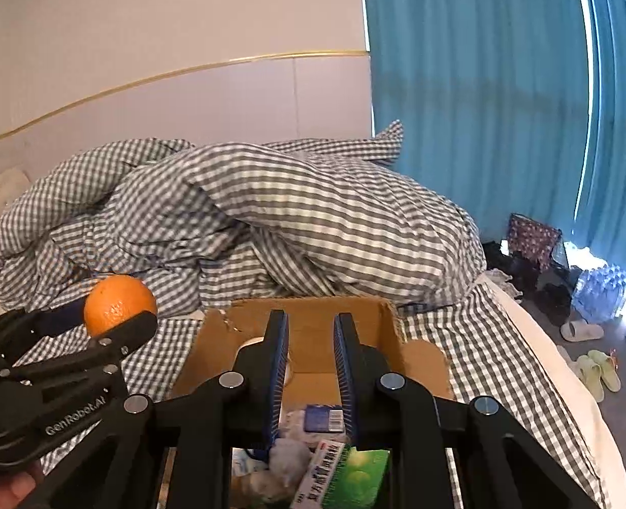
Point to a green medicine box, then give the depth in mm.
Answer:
[341,478], 253 mm

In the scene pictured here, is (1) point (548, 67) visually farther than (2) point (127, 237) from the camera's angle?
Yes

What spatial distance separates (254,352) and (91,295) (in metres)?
0.15

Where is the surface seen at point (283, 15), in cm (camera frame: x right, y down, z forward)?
(-12.6, -102.2, 105.9)

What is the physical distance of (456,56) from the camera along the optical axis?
1.20 m

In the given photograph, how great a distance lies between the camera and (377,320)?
1.380 feet

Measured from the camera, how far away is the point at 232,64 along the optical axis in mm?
1156

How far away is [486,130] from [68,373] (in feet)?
5.93

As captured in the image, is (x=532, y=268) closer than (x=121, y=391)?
No

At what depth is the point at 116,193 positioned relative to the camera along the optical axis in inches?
24.35

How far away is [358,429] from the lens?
0.221 ft

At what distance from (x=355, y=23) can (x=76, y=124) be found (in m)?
1.46

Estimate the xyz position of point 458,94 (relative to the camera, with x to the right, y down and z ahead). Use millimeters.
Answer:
(730, -790, 1299)

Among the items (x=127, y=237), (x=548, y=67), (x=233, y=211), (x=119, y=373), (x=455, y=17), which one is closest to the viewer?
(x=119, y=373)

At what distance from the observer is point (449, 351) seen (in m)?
0.47

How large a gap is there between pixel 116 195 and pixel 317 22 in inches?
42.87

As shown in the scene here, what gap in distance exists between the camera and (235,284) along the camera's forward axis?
60.2 centimetres

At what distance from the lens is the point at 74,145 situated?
1.24 m
